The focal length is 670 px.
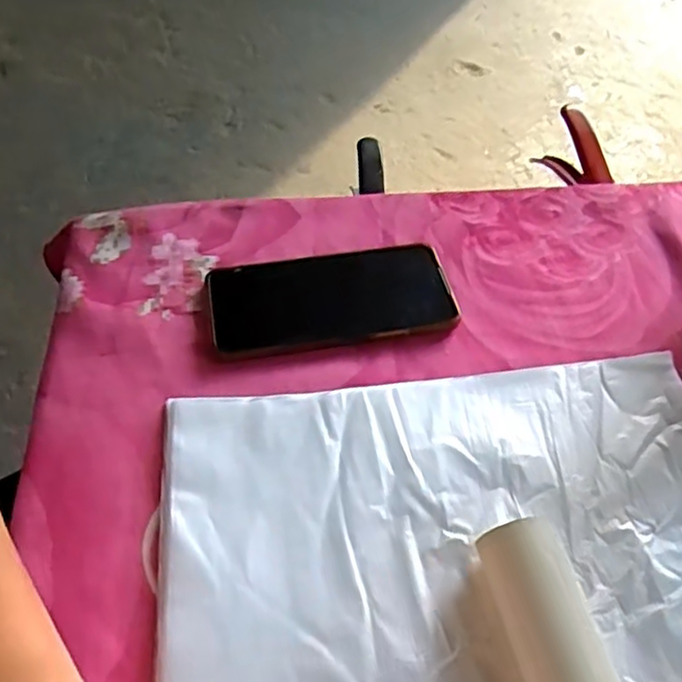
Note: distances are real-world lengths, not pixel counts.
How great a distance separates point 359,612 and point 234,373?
15.7 cm

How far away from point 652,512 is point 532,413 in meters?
0.079

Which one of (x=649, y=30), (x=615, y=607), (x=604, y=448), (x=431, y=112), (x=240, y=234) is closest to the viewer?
(x=615, y=607)

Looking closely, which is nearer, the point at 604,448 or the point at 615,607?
the point at 615,607

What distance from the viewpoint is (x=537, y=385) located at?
40.7 cm

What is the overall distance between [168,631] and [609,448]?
0.835ft

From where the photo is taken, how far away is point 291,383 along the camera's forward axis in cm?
41.3

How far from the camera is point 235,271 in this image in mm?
463

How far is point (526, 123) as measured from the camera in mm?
1541

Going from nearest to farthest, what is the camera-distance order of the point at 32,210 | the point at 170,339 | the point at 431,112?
the point at 170,339 → the point at 32,210 → the point at 431,112

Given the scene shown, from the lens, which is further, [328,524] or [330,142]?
[330,142]

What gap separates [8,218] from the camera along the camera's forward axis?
1323mm

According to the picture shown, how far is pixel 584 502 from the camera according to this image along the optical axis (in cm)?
36.8

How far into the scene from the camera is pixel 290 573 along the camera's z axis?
0.340m

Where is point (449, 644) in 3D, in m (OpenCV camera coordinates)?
(0.051, 0.143, 0.326)

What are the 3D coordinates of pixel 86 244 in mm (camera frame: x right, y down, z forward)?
(-188, -71, 488)

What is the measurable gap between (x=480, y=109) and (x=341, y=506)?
53.84 inches

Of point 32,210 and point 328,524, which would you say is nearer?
point 328,524

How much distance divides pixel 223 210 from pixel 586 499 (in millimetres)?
316

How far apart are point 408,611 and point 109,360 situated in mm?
233

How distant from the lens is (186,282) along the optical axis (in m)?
0.463

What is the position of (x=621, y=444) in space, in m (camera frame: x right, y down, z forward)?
(0.160, 0.059, 0.389)

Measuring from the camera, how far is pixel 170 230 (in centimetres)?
49.4
